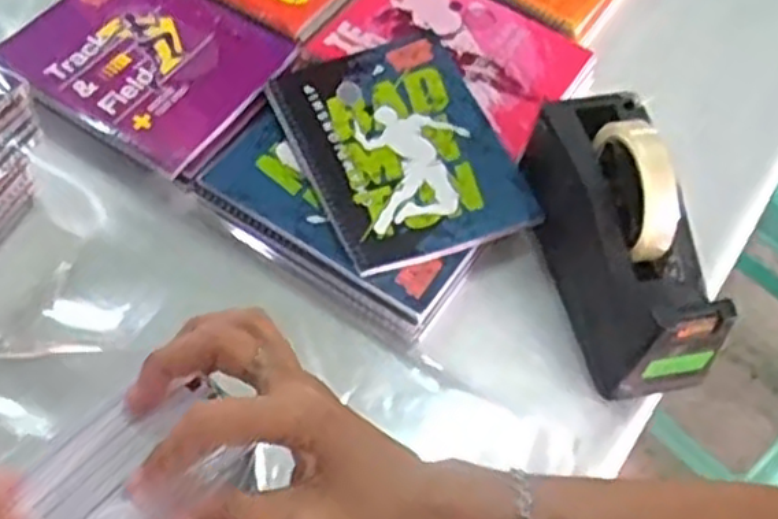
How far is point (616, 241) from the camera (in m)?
0.570
